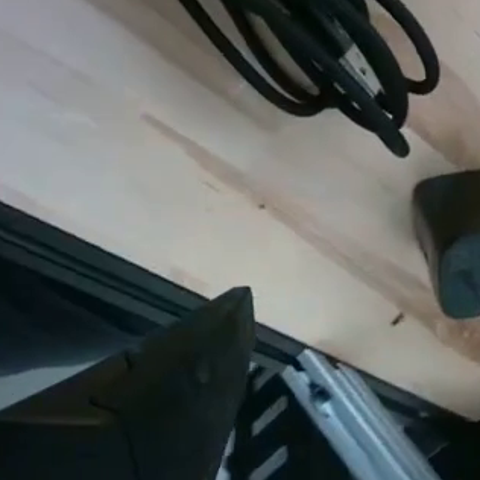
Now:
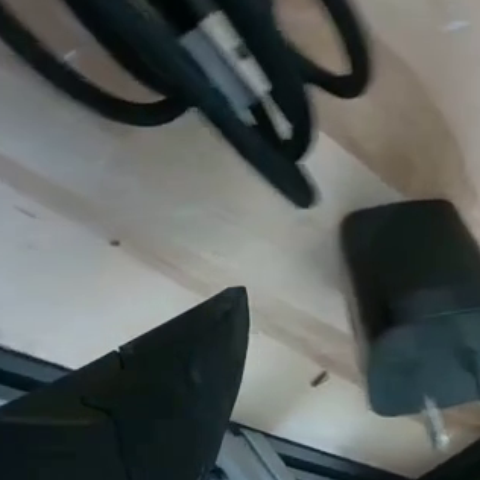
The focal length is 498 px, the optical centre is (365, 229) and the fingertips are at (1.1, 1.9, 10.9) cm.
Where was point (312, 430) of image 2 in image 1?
[392, 367]
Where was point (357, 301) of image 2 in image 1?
[431, 240]
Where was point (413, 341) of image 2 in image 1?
[468, 255]
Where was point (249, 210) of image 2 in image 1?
[353, 182]
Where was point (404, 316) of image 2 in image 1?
[461, 236]
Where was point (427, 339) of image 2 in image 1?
[478, 253]
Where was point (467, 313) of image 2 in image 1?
out of view
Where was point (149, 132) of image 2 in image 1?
[294, 128]
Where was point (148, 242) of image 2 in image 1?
[283, 206]
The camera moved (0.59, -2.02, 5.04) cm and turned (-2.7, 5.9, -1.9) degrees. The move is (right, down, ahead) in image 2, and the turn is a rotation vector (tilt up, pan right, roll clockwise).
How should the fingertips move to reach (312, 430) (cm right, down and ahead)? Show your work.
Match in image 1: (392, 367)
Lens distortion: small
Corrected for the turn = (392, 367) rotated by (2.7, -5.9, 1.9) degrees = (337, 342)
Shift in y = 342 - 430 = -88 px
Pixels from centre = 342 - 229 = 113 px
Depth = (focal length * move down - pixels from centre * move ahead) / shift = (498 * (-2.02) - 113 * 5.04) / (-88) = (-1005.96 - 569.52) / (-88) = -1575.48 / (-88) = 17.9 cm
Right of the camera = (x - centre x) * depth / focal length = (312 - 365) * 17.9 / 498 = -1.9 cm
Down from the camera = (y - centre y) * depth / focal length = (430 - 229) * 17.9 / 498 = 7.2 cm
Offset = (right, down, depth) - fingertips = (-1.9, 7.2, 17.9) - (1.1, 1.9, 10.9) = (-3.0, 5.3, 7.0) cm
Would closing now pinch that exact spot? no
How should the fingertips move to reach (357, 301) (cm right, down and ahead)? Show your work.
Match in image 1: (431, 240)
Lens distortion: small
Corrected for the turn = (431, 240) rotated by (2.7, -5.9, 1.9) degrees = (379, 218)
Shift in y = 218 - 301 = -83 px
Pixels from centre = 218 - 229 = -11 px
Depth = (focal length * move down - pixels from centre * move ahead) / shift = (498 * (-2.02) - (-11) * 5.04) / (-83) = (-1005.96 - (-55.44)) / (-83) = -950.52 / (-83) = 11.5 cm
Right of the camera = (x - centre x) * depth / focal length = (357 - 365) * 11.5 / 498 = -0.2 cm
Down from the camera = (y - centre y) * depth / focal length = (301 - 229) * 11.5 / 498 = 1.7 cm
Offset = (right, down, depth) - fingertips = (-0.2, 1.7, 11.5) - (1.1, 1.9, 10.9) = (-1.3, -0.2, 0.6) cm
Would closing now pinch that exact spot? maybe
